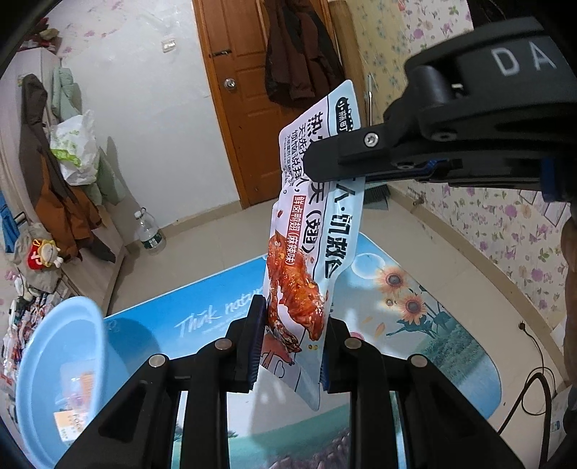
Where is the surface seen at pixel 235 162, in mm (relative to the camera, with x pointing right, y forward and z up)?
(-352, 1383, 545)

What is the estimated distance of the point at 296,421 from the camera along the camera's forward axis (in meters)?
0.15

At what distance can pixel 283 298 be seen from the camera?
10.1 cm

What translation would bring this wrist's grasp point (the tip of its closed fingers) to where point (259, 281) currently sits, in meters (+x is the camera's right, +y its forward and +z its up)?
(-0.039, 0.171, -0.016)

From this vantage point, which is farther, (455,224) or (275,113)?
(275,113)

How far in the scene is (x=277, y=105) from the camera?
1.24 m

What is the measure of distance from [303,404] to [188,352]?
146 mm

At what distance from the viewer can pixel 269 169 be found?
149.0 centimetres

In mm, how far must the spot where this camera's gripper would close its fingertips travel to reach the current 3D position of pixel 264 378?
119

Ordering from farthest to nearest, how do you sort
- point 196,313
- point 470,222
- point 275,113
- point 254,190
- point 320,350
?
point 254,190, point 275,113, point 470,222, point 196,313, point 320,350

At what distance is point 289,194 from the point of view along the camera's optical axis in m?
0.11

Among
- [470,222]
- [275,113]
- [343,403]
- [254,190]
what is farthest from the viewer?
[254,190]

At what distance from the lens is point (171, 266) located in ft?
4.04

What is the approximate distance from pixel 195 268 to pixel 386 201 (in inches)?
50.21

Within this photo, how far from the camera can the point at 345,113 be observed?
87 mm

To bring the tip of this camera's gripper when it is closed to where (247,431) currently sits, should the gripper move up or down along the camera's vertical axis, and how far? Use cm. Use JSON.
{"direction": "down", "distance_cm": 13.7}

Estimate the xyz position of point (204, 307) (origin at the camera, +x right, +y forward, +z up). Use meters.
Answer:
(-0.114, 0.279, -0.085)

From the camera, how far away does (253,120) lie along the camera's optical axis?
1.26 m

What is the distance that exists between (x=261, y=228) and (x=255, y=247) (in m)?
0.18

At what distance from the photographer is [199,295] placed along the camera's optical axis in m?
0.30

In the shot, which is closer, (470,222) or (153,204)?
(470,222)

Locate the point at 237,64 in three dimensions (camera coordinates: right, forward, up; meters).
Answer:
(-0.311, 0.998, 1.097)

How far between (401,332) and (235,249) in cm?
114.0

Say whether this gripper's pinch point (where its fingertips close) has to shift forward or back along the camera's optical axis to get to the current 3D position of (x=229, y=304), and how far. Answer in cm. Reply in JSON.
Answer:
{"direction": "forward", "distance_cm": 14.6}

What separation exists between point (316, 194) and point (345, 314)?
18.2 centimetres

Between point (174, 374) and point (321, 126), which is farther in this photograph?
point (321, 126)

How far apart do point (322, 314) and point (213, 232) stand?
56.88 inches
